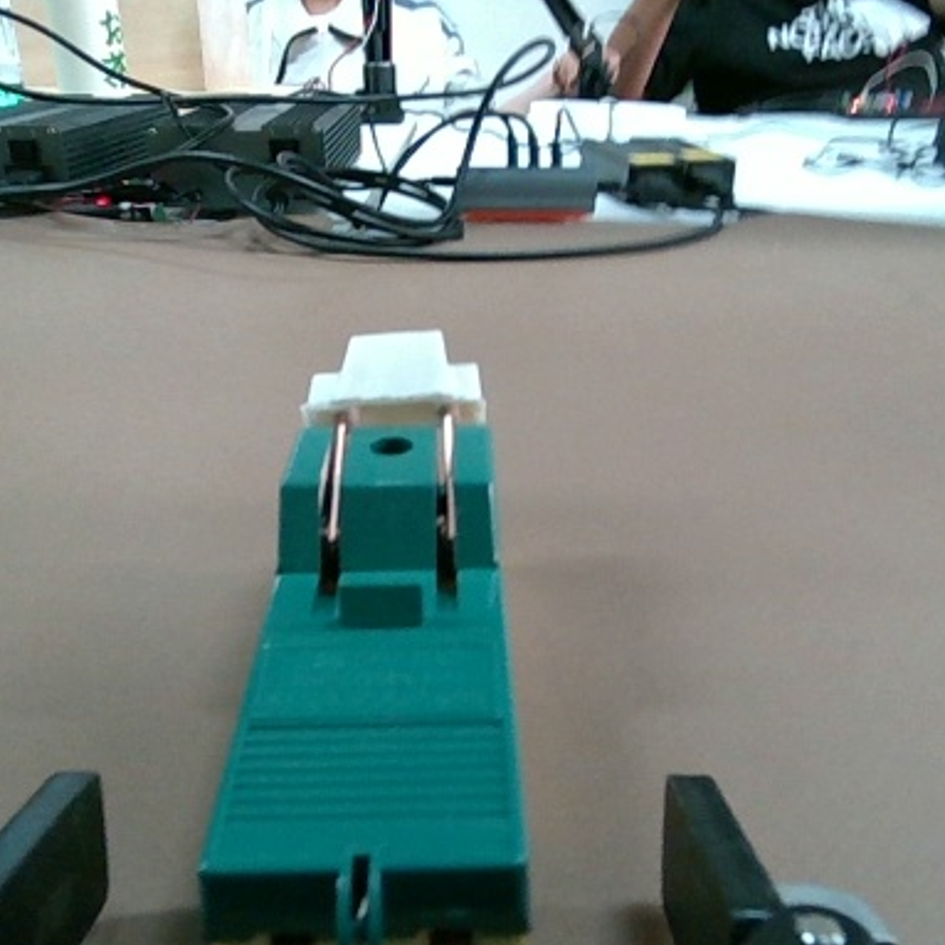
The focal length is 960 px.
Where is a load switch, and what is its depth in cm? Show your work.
Pixel: (378, 729)
Endpoints: (245, 685), (511, 669)
Span in pixels = √((511 − 245)² + (685 − 669)²) = 266 px
Actual span ≈ 4.2 cm
Distance from the camera = focal length × actual span / span in pixels = 960 × 4.2 / 266 = 15.2 cm
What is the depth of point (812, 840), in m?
0.16
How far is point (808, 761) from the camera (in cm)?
17.7
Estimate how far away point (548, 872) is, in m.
0.15
